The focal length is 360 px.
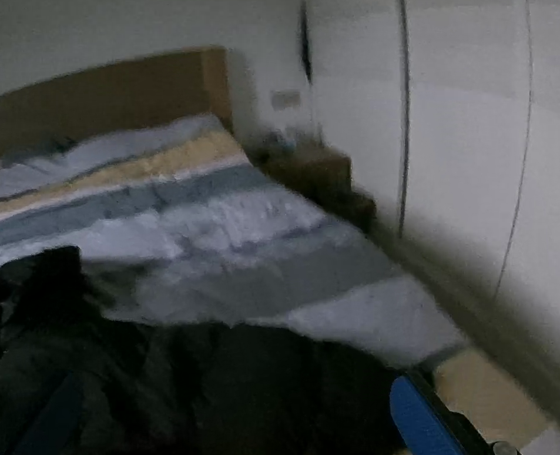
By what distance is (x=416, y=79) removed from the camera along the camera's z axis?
1.230m

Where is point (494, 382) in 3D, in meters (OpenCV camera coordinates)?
(0.289, 0.190, 0.383)

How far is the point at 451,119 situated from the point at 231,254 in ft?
3.033

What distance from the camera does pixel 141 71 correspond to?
154.0cm

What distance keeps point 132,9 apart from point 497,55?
1.570m

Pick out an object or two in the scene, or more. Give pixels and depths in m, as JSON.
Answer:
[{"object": "black coat", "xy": [170, 382], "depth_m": 0.349}]

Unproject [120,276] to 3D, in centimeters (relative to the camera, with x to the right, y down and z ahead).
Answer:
(-30.7, 9.1, 64.3)

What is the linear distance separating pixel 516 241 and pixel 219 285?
0.916 m

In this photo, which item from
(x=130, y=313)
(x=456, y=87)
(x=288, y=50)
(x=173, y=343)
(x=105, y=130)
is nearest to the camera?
(x=173, y=343)

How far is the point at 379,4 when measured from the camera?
4.116 ft

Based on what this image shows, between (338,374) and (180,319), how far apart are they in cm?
27.3

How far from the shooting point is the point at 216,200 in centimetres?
100.1

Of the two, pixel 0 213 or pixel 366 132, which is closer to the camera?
pixel 0 213

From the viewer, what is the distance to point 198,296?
0.580 m

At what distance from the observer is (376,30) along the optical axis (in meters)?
1.331

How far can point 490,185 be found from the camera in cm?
102.7

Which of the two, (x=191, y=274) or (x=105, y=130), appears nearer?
(x=191, y=274)

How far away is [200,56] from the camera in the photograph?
1.626 metres
